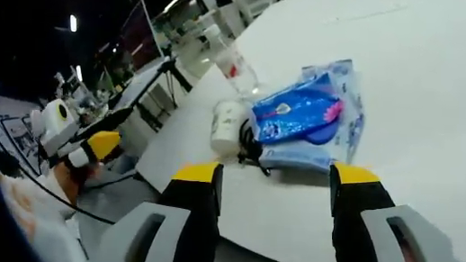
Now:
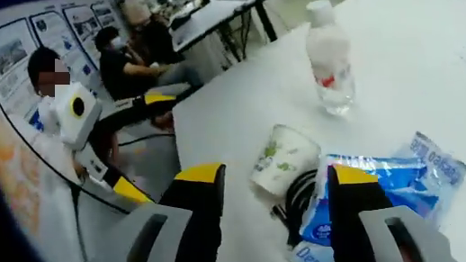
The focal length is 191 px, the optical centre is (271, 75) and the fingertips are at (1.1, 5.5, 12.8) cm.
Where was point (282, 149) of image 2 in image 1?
[221, 113]
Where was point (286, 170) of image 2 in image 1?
[231, 123]
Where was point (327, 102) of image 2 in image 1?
[243, 92]
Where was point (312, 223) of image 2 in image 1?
[260, 132]
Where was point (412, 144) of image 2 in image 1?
[303, 74]
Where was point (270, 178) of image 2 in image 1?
[222, 131]
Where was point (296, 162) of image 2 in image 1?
[235, 116]
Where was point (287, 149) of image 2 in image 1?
[225, 111]
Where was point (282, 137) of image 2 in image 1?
[219, 107]
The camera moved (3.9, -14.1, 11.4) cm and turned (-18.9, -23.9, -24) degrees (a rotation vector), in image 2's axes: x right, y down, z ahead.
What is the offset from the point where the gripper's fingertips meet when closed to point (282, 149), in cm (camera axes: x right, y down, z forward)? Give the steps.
In image 1: (221, 113)
Lens distortion: small
Without the rotation = (221, 113) rotated by (18.9, 23.9, 24) degrees = (303, 44)
Parallax in y = 44 - 149 = -105 px
Pixels from centre = 44 - 75 = -31 px
Depth = (focal length * move down - pixels from centre * move ahead) / parallax = (191 * (-14.1) - (-31) * 11.4) / (-105) = (-2693.1 - (-353.4)) / (-105) = -2339.7 / (-105) = 22.3 cm
Right of the camera ≈ 1.3 cm
Down from the camera ≈ 9.2 cm
Offset = (right, down, depth) - fingertips = (1.3, 9.2, 22.3) - (1.1, 5.5, 12.8) = (0.2, 3.7, 9.5) cm
Is that point where the fingertips would close? no
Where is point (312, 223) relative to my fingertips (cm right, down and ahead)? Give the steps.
In image 1: (260, 132)
Lens distortion: too large to triangulate
Estimated depth ≈ 14.0 cm
Right of the camera ≈ 4.0 cm
Down from the camera ≈ 14.4 cm
Offset = (right, down, depth) - fingertips = (4.0, 14.4, 14.0) - (1.1, 5.5, 12.8) = (2.9, 8.9, 1.2) cm
Is that point where the fingertips would close? no
